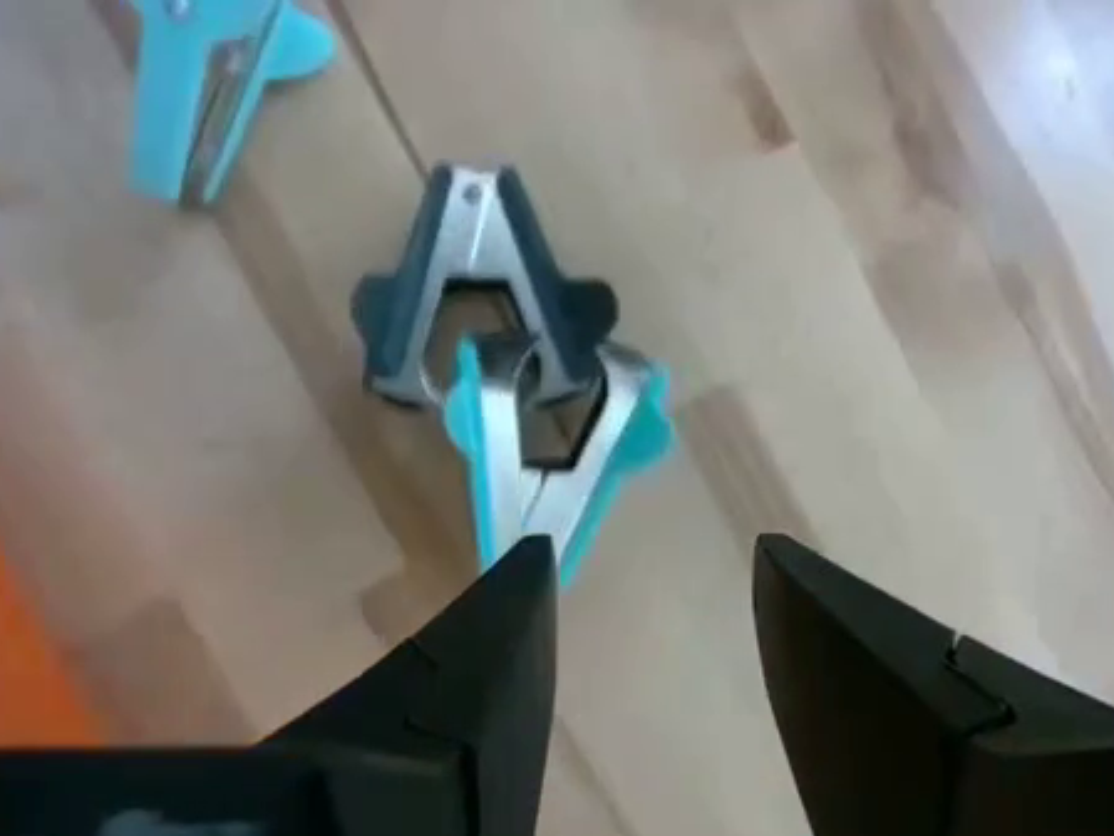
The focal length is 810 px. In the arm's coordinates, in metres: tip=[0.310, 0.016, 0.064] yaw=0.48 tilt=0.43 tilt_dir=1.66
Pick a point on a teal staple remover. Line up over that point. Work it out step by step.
Teal staple remover: at (222, 45)
Where the gripper would land: (580, 538)
Offset right in the picture ≈ -0.074 m
Offset up in the picture ≈ 0.095 m
Picture right, in the arm's axes = (cos(yaw), sin(yaw)) = (cos(0.48), sin(0.48)) = (0.887, 0.462)
Picture up, in the arm's axes = (-sin(yaw), cos(yaw)) = (-0.462, 0.887)
Move = offset right · picture right + offset up · picture up = -0.074 · (0.887, 0.462) + 0.095 · (-0.462, 0.887) = (-0.110, 0.050) m
Goal = tip + move = (0.310, 0.016) + (-0.110, 0.050) = (0.200, 0.066) m
Distance to move = √((-0.110)² + 0.050²) = 0.121 m
Lined up before moving (within 0.02 m)? 0.121 ≥ 0.02, so no
